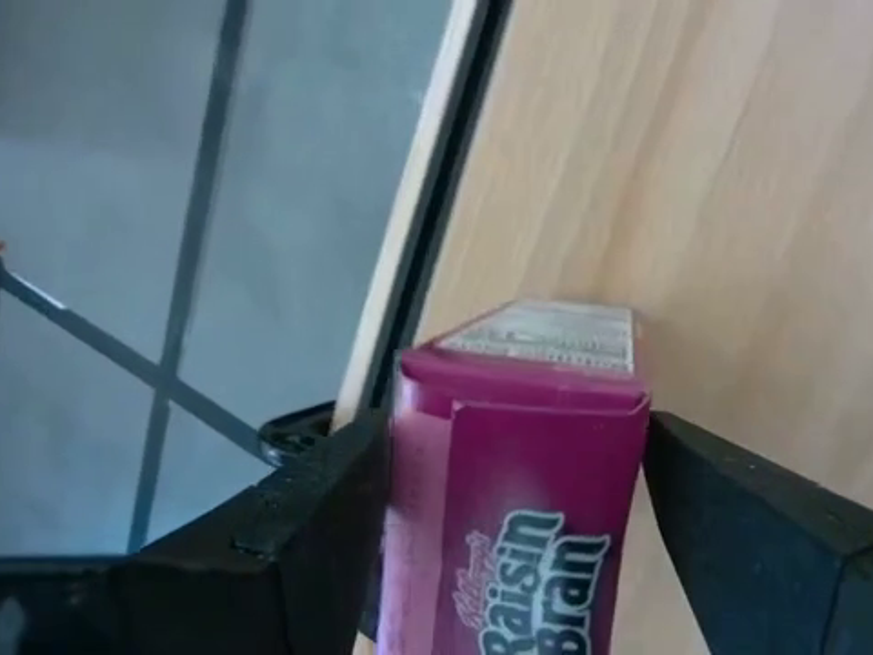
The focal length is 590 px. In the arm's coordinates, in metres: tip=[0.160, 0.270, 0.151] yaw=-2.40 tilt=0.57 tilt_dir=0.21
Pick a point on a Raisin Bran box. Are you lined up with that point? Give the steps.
Raisin Bran box: at (515, 475)
Going straight down, the gripper lands at: (519, 436)
Offset right in the picture: about 0.007 m
Offset up in the picture: about -0.001 m
Picture right, in the arm's axes = (cos(yaw), sin(yaw)) = (cos(-2.40), sin(-2.40)) = (-0.737, -0.675)
Picture up, in the arm's axes = (-sin(yaw), cos(yaw)) = (0.675, -0.737)
Move = offset right * picture right + offset up * picture up = 0.007 * (-0.737, -0.675) + (-0.001) * (0.675, -0.737) = (-0.006, -0.004) m
Target = tip + move = (0.160, 0.270) + (-0.006, -0.004) = (0.154, 0.266) m
Distance to move = sqrt((-0.006)^2 + (-0.004)^2) = 0.007 m
Lined up (within 0.02 m)? 0.007 < 0.02, so yes
